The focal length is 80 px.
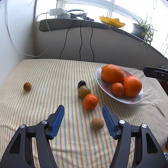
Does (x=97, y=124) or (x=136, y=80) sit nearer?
(x=97, y=124)

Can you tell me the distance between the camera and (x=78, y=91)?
204 millimetres

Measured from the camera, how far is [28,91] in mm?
193

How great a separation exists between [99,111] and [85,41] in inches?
15.76

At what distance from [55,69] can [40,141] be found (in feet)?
0.88

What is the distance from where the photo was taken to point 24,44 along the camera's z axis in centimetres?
29.6

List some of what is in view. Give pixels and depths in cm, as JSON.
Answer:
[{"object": "mandarin", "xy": [90, 101], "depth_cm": 17.0}, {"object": "greenish fruit", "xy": [84, 91], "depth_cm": 19.7}, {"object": "floral plate", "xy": [135, 102], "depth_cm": 18.4}]

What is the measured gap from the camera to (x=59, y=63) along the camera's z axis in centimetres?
31.0

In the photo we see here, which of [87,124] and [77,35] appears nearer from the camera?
[87,124]

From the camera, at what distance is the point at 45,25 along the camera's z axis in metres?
0.33

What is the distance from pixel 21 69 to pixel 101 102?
0.33 meters

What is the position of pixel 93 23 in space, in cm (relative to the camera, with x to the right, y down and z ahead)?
(5.8, -34.8, 35.9)

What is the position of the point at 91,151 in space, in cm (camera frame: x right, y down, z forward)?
(1.5, 13.3, 11.3)

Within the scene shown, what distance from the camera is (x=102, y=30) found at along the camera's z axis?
38.6cm

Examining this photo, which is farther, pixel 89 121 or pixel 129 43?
pixel 129 43

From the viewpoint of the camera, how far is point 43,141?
0.154 ft

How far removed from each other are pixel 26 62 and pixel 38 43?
200mm

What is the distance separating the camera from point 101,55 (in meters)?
0.51
